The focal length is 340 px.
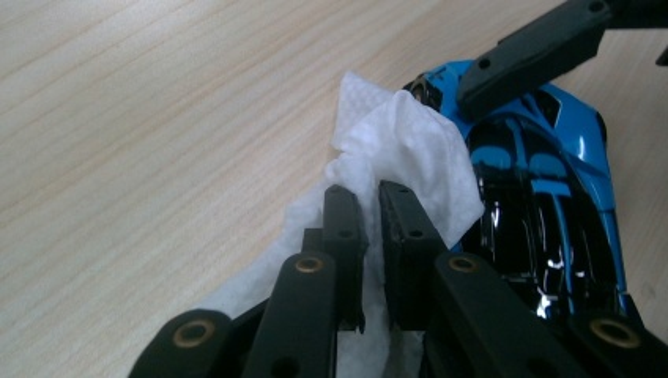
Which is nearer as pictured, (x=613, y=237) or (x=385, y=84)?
(x=613, y=237)

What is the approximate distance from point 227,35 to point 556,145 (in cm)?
12.9

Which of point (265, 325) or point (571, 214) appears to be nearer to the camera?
point (265, 325)

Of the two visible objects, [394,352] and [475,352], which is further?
[394,352]

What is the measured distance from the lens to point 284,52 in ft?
0.454

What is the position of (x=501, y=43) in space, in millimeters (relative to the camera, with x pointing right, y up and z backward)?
(45, 40, -92)

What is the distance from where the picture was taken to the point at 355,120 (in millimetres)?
120

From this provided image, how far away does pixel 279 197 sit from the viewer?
0.118 meters

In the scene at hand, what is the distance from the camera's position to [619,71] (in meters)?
0.166

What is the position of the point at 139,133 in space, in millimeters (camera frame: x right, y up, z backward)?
(-67, 19, -117)

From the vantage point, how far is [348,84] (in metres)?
0.131

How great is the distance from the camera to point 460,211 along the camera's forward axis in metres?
0.088

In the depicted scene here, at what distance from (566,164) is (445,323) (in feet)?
0.274

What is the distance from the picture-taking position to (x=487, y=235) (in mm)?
93

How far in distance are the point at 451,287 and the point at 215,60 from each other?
11.9 cm

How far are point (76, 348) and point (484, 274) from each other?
4.24 inches

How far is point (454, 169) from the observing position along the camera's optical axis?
91 mm

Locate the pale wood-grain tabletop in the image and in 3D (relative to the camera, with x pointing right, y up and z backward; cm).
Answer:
(159,118), at (-6.2, 2.5, -12.0)
